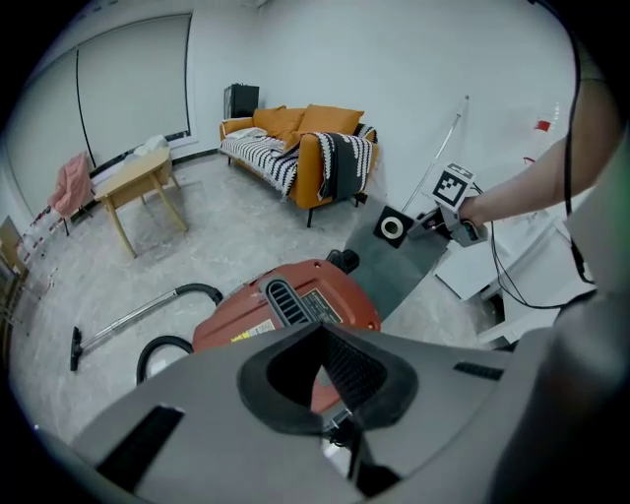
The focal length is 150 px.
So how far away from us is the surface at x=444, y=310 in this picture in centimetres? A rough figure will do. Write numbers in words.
sixty-nine centimetres
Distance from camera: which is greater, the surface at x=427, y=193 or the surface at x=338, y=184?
the surface at x=427, y=193
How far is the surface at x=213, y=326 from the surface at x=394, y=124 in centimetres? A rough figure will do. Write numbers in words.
one hundred forty centimetres
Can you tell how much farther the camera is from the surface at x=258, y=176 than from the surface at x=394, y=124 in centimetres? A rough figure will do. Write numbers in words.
sixty-two centimetres
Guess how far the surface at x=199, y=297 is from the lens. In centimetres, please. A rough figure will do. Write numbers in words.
fifty-six centimetres
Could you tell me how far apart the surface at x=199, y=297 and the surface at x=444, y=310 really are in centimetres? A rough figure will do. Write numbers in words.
one hundred thirty centimetres
